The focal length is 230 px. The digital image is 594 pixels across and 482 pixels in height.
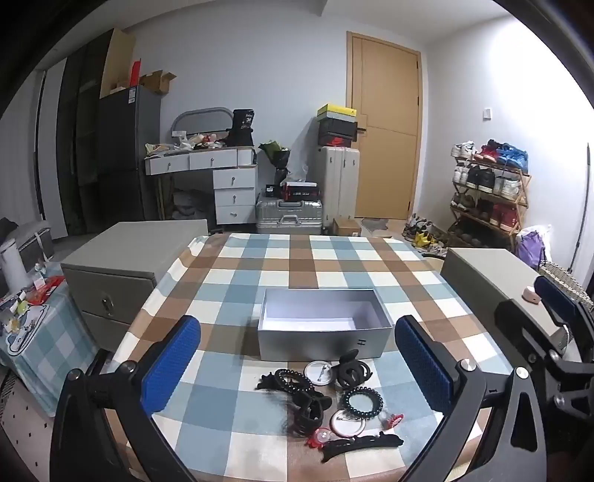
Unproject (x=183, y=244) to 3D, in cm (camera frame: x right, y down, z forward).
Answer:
(-30.1, -2.4, 54.9)

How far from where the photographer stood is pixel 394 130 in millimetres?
2011

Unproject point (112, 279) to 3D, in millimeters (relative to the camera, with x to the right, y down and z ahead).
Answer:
(-444, 62, 414)

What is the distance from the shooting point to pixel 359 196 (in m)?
2.325

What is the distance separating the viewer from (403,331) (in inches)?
3.58

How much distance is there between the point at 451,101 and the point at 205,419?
104.84 inches

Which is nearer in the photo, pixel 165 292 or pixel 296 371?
pixel 296 371

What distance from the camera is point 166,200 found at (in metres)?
1.882

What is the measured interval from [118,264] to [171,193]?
67.79 inches

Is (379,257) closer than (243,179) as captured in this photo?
Yes

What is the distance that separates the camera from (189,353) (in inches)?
3.53

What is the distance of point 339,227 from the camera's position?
1.623 m

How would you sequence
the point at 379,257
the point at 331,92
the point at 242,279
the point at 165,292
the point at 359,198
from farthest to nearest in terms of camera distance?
the point at 359,198, the point at 331,92, the point at 379,257, the point at 242,279, the point at 165,292

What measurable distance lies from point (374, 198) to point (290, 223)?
121.6 cm

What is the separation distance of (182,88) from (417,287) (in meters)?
2.486

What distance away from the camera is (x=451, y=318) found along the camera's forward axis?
1.225ft

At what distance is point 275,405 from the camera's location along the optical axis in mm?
235

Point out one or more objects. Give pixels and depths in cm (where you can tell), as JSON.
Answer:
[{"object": "long black clip", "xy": [362, 445], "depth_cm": 17.6}, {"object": "checked tablecloth", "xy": [260, 260], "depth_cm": 57.8}, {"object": "beaded ring", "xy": [362, 401]}, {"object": "empty grey box", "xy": [323, 328]}]
